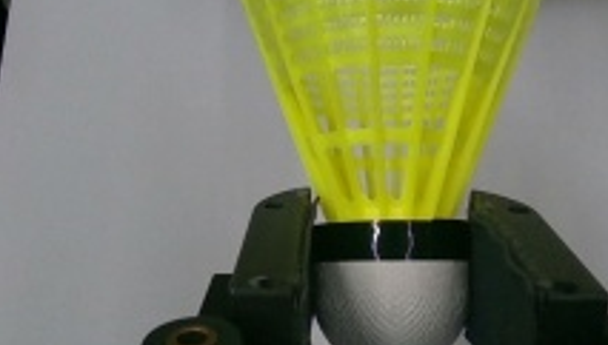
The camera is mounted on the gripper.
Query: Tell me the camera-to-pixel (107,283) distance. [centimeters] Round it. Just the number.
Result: 21
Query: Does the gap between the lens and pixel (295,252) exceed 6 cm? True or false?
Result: true
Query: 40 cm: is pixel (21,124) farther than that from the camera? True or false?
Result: false
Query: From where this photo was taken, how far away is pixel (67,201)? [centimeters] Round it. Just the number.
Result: 22
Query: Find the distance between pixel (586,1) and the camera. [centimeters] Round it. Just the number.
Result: 24
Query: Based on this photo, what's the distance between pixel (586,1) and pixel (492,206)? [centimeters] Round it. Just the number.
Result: 18
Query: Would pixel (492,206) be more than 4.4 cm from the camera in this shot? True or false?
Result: true
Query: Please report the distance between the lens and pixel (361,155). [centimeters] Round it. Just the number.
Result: 8
